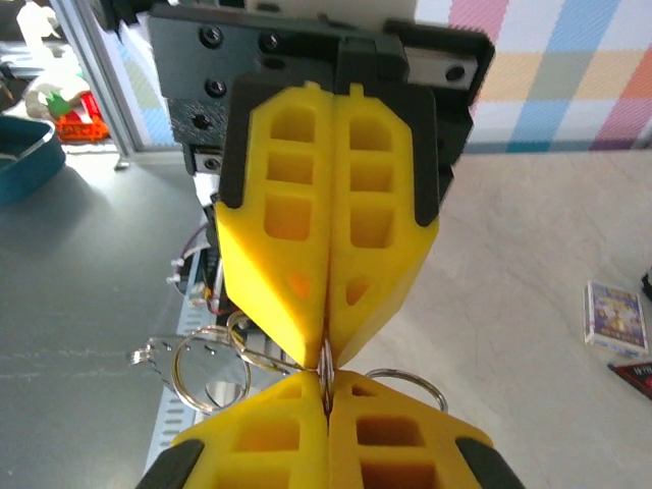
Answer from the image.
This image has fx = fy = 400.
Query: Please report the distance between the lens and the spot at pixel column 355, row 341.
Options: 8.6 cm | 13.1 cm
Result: 8.6 cm
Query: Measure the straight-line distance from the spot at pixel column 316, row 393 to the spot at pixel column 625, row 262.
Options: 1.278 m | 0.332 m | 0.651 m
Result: 0.651 m
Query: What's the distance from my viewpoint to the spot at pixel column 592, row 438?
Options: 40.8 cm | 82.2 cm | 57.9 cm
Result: 40.8 cm
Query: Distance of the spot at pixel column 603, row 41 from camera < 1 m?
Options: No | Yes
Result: Yes
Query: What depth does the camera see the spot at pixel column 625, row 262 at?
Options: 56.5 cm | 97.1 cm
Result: 56.5 cm
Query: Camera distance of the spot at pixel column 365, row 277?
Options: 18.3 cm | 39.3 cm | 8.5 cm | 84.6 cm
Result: 8.5 cm
